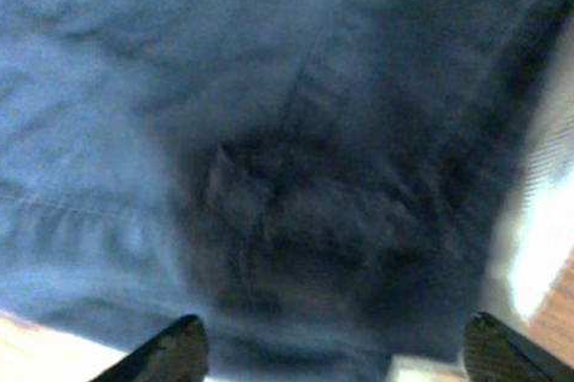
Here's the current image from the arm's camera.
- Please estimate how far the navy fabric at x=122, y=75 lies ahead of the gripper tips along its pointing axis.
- 0.076 meters.
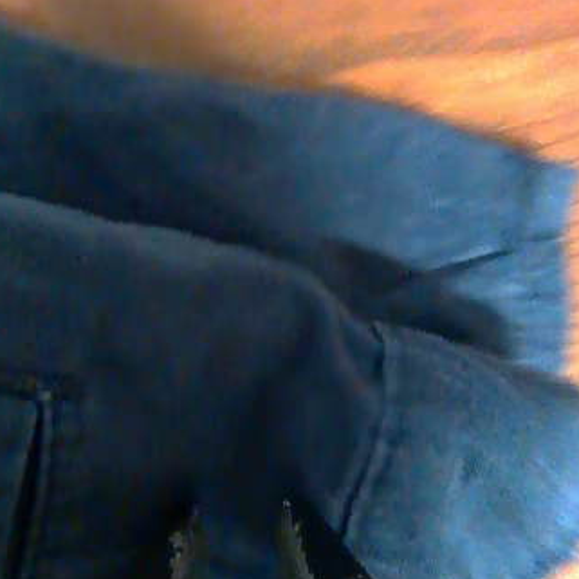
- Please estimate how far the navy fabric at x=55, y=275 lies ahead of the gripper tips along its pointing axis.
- 0.027 meters.
